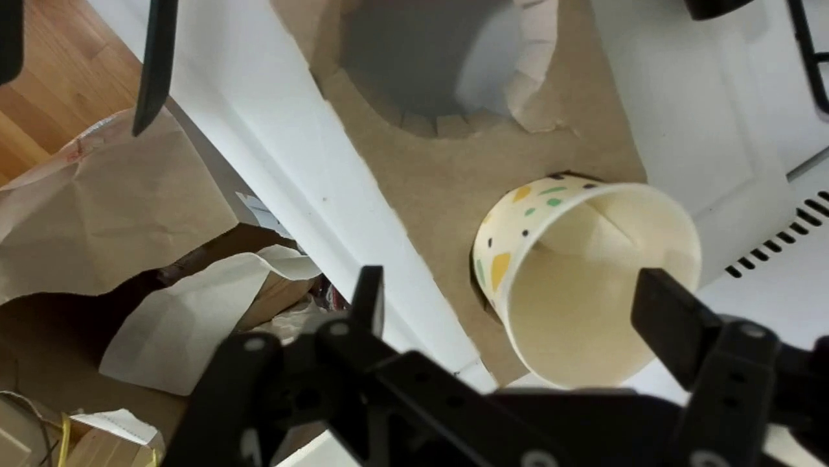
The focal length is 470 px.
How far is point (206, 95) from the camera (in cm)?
24.2
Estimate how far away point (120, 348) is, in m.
0.491
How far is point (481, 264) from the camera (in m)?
0.202
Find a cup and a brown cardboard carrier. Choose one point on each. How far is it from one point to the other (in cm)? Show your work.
Cup: at (574, 231), depth ≈ 23.1 cm
Brown cardboard carrier: at (447, 163), depth ≈ 19.7 cm
Gap across the image ≈ 6.9 cm
Depth gap = 23.1 - 19.7 = 3.4 cm
Total distance = sqrt(gap across the image^2 + depth gap^2) = sqrt(6.9^2 + 3.4^2) = 7.7 cm
